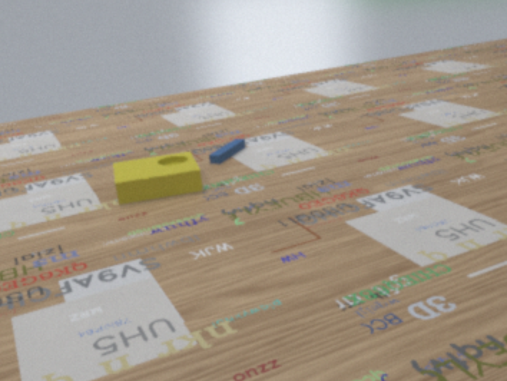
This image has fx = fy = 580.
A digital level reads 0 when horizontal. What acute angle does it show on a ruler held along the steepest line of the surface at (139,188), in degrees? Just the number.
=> 90
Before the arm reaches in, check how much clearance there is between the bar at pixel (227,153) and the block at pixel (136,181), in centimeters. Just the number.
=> 2.5
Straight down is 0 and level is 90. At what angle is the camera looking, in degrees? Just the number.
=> 70
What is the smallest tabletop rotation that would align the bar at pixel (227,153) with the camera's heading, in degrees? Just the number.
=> 27
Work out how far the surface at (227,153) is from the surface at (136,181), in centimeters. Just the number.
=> 12.8
